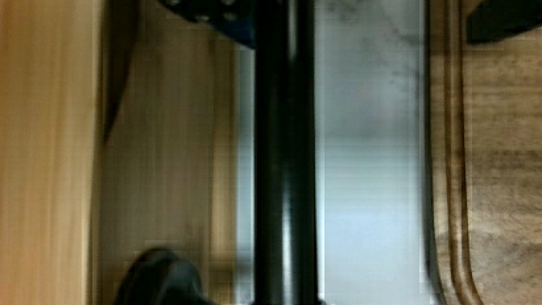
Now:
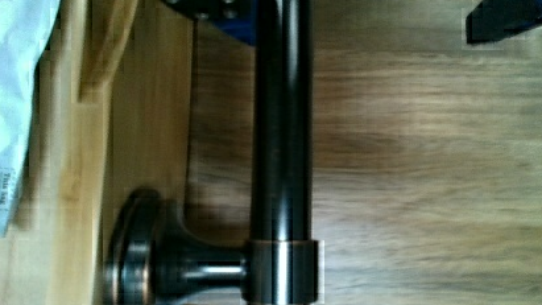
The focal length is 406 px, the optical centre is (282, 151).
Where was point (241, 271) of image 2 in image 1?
out of view
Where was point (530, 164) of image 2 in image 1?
out of view
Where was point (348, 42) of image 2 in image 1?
out of view
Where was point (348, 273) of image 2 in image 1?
out of view
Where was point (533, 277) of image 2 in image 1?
out of view
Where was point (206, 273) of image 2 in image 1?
out of view
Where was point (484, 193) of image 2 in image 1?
out of view
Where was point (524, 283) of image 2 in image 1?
out of view
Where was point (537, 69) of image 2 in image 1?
out of view
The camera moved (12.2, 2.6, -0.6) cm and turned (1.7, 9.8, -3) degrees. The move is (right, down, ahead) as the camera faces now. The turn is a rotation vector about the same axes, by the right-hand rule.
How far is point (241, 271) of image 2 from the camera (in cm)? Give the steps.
Same point in image 1: out of view, so can't triangulate
Depth by eye ≈ 13.0 cm
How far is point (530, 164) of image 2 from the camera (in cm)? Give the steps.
Same point in image 1: out of view, so can't triangulate
Depth by eye ≈ 20.9 cm
